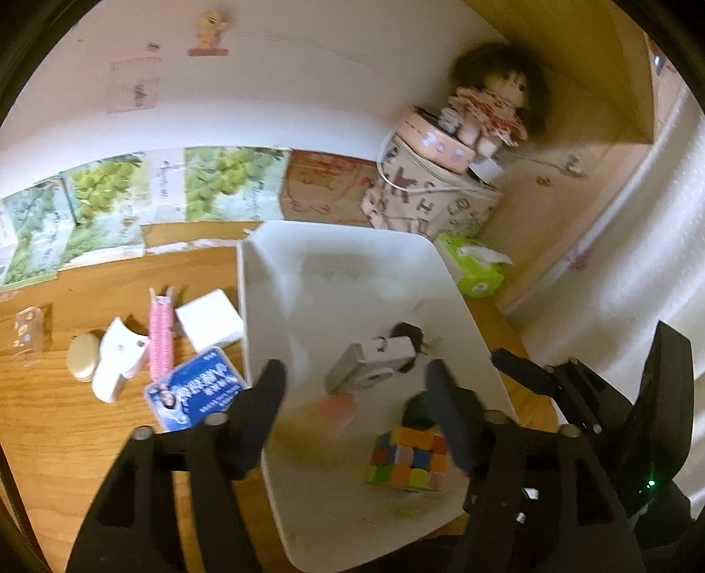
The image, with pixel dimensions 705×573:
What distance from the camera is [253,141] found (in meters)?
0.316

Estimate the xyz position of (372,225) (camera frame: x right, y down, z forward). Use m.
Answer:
(0.033, -0.123, 0.468)

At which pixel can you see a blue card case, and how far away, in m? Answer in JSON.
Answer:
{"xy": [194, 395], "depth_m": 0.187}

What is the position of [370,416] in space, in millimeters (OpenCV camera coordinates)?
(18, 129, 267)

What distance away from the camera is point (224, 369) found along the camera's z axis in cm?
21.2

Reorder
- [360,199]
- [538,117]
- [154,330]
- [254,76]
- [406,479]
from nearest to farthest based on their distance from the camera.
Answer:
[406,479] → [154,330] → [254,76] → [538,117] → [360,199]

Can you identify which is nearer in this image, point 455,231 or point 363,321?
point 363,321

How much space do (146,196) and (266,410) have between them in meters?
0.394

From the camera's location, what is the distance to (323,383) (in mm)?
273

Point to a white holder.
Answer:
[116,359]

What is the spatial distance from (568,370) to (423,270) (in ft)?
0.781

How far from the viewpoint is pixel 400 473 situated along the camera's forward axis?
0.617 ft

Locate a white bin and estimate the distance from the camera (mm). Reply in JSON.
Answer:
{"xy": [348, 247], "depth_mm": 328}

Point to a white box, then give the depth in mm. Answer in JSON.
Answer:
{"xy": [209, 320], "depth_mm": 237}

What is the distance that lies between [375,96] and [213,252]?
0.321 meters

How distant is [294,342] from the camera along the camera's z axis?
0.290 metres

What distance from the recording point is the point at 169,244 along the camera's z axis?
30.1cm

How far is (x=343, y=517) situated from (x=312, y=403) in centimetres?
12.2

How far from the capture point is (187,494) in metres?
0.156

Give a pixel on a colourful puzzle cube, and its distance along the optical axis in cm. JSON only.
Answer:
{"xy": [407, 459], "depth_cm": 19.8}

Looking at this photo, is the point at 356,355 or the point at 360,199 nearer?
the point at 356,355

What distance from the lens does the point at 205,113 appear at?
0.249 meters

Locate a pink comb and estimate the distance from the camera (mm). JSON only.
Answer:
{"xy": [159, 335], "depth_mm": 213}
